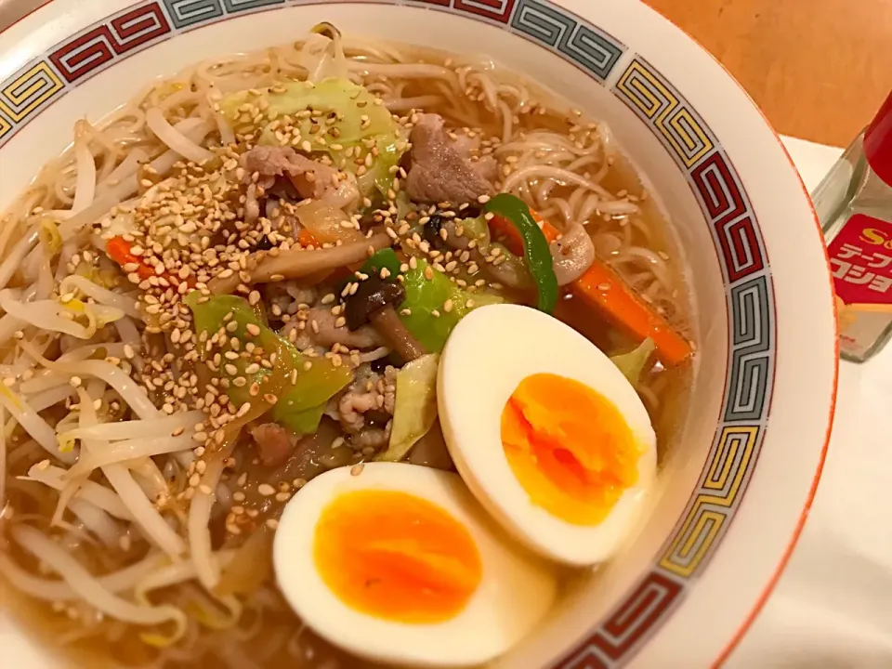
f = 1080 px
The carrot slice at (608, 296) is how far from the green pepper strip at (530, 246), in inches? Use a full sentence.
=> The distance separating the green pepper strip at (530, 246) and the carrot slice at (608, 296) is roughly 0.8 in.
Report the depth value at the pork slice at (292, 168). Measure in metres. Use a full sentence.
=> The z-distance from the camera to the pork slice at (292, 168) is 0.232 m.
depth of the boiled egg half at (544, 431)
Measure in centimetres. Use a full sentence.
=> The estimated depth of the boiled egg half at (544, 431) from the camera is 20.3 cm.
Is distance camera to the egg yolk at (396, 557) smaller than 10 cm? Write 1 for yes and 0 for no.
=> 0
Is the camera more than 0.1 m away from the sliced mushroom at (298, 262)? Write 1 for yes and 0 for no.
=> 1
